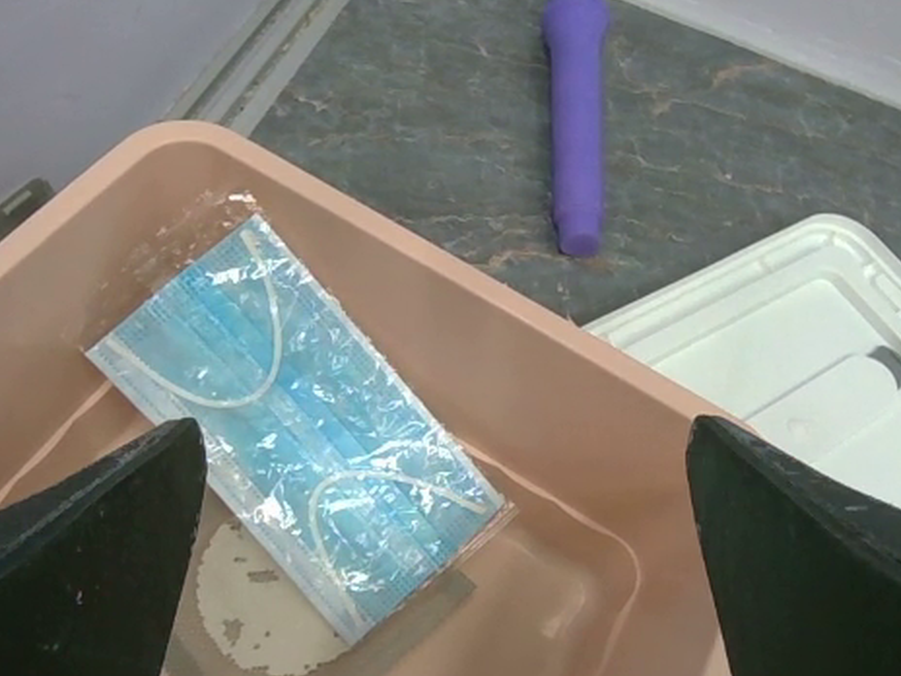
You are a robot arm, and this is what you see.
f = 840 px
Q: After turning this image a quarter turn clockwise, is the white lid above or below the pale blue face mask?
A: below
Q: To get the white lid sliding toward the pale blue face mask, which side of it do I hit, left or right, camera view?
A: right
